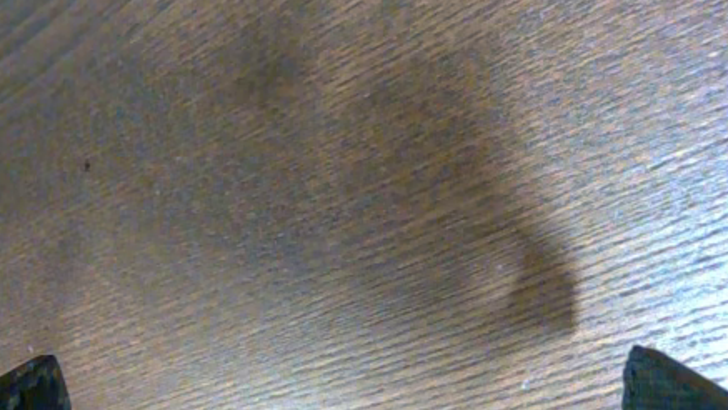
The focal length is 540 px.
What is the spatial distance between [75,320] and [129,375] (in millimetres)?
21

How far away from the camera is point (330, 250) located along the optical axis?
0.124 metres

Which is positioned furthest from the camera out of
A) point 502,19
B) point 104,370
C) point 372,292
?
point 104,370

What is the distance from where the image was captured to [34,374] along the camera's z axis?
80 millimetres

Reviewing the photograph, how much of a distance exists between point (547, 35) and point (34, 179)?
128 millimetres

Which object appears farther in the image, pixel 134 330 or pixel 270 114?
pixel 134 330

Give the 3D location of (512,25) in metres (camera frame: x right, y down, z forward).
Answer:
(0.028, -0.034, 0.104)

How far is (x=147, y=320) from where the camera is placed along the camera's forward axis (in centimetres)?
14.0

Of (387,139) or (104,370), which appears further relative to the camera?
(104,370)

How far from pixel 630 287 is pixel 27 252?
149 mm

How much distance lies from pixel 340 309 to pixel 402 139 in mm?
42

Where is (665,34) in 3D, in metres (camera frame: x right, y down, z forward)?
(0.054, -0.031, 0.099)

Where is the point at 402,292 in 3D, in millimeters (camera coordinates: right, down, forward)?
(8, 20, 123)

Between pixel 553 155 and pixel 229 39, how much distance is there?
2.83 inches

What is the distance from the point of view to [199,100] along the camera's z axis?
0.395 feet

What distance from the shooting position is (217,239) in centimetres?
12.9

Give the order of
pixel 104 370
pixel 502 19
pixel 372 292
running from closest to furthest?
pixel 502 19, pixel 372 292, pixel 104 370

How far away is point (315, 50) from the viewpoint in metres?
0.112

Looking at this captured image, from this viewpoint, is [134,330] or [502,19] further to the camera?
[134,330]

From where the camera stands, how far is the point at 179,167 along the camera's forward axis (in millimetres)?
126

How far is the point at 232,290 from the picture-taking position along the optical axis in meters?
0.132

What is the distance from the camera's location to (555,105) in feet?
0.348
